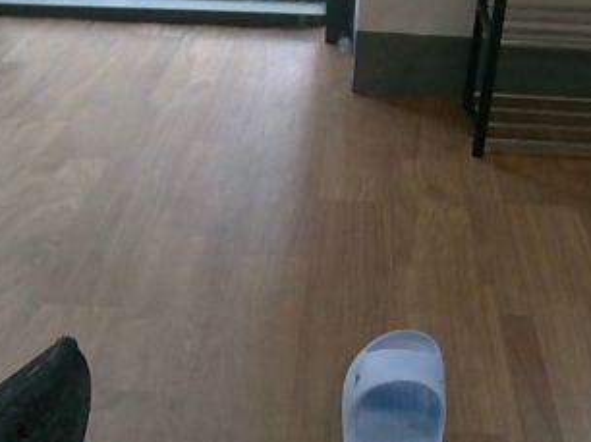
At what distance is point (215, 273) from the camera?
93.4 cm

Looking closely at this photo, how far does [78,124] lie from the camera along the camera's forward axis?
4.200 feet

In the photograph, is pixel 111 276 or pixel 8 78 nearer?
pixel 111 276

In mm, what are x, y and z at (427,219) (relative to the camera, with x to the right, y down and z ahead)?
(178, -3, 1030)

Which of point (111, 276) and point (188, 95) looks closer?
point (111, 276)

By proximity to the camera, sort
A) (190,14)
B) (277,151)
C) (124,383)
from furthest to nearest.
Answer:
(190,14)
(277,151)
(124,383)

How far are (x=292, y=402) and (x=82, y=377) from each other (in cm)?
68.5

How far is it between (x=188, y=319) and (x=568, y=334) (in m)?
0.421

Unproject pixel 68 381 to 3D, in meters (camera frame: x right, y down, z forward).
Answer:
(-0.027, 0.019, 0.094)

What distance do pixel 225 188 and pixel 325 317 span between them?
12.42 inches

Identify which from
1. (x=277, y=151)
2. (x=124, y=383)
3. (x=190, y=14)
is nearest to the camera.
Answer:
(x=124, y=383)

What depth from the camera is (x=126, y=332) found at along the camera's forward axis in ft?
2.794

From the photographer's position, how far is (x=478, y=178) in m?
1.117

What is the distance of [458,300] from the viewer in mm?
887

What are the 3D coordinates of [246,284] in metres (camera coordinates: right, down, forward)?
(-0.057, 0.075, 0.915)

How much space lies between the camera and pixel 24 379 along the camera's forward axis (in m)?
0.089

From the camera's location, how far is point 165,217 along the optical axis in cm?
104.4

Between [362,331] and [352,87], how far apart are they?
627 mm

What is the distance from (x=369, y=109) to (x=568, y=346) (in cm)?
61.8

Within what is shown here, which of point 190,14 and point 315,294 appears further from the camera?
point 190,14

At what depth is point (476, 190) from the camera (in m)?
1.091

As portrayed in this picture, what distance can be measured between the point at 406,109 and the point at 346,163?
8.65 inches

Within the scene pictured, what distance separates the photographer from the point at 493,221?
102.3cm
